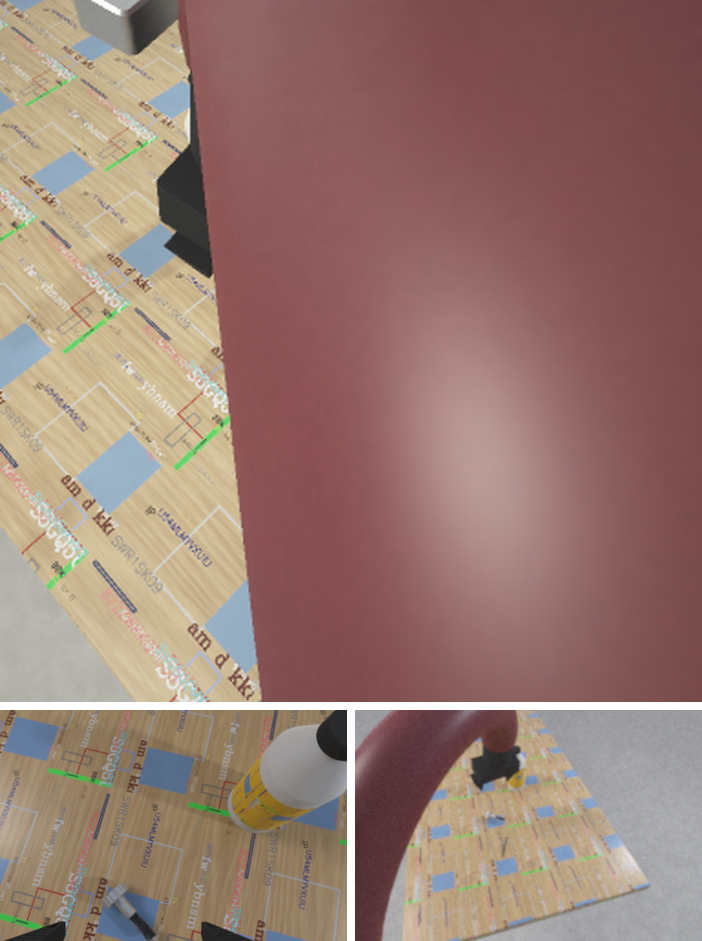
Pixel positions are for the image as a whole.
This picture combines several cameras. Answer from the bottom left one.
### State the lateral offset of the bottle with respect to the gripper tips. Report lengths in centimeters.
11cm right

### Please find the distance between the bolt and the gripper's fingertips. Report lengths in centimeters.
12cm

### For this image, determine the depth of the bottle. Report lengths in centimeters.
19cm

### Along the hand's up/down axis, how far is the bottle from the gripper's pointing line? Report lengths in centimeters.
9cm up

